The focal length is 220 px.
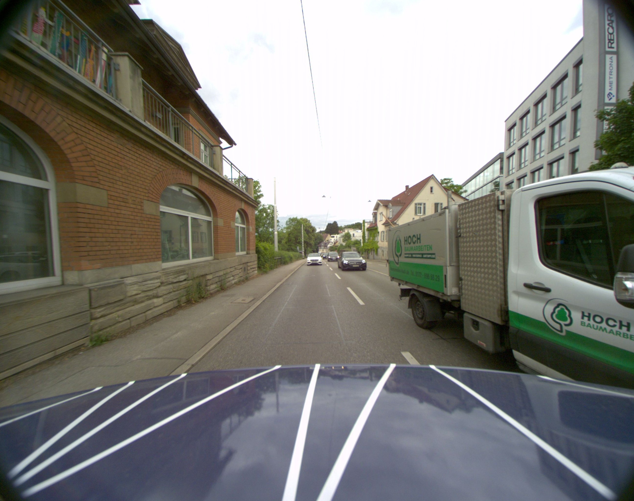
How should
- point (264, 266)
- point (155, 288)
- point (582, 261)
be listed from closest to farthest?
point (582, 261)
point (155, 288)
point (264, 266)

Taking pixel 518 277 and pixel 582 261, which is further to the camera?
pixel 582 261

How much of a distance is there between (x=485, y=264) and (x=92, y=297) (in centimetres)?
583

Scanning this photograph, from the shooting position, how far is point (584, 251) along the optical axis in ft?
10.0

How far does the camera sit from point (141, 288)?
185 inches

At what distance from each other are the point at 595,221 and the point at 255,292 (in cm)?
891

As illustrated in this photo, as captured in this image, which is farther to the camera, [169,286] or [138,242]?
[169,286]

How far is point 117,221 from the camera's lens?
4.25m

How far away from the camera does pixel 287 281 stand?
1273cm

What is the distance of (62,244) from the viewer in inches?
135

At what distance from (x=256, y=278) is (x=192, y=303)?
6.85 m

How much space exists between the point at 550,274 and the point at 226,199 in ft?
32.3

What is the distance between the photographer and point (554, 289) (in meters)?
1.84

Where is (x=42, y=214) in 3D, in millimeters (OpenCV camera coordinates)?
(-4166, -574, 3359)

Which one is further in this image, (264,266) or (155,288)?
(264,266)

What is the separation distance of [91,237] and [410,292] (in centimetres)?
575

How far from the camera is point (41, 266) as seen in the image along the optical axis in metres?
3.37

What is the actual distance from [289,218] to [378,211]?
39.4 metres

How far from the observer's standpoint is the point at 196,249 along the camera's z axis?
24.5ft

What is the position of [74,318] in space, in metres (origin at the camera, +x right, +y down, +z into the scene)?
(-3.71, 1.01, 3.40)

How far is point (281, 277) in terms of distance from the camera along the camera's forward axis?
14.4 m

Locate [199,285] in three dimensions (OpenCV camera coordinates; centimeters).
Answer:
(-374, 102, 703)

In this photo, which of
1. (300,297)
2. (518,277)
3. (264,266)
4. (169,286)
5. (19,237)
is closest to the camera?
(518,277)
